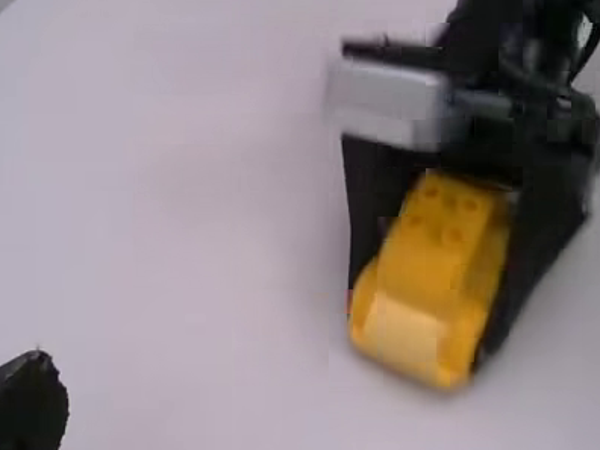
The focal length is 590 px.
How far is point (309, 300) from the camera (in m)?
0.28
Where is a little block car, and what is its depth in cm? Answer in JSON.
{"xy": [444, 244], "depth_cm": 23.7}
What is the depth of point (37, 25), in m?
0.47
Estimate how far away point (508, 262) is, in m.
0.24
